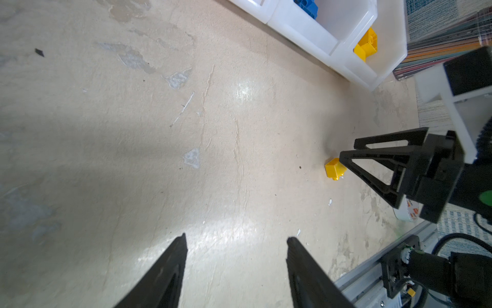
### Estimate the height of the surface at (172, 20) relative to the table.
It's 0.0 cm up.

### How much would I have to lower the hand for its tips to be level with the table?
I'd estimate 7.8 cm.

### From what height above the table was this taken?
The camera is at 16.3 cm.

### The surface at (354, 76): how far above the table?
Its height is 3.5 cm.

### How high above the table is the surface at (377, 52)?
Its height is 4.5 cm.

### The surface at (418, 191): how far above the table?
It's 10.3 cm up.

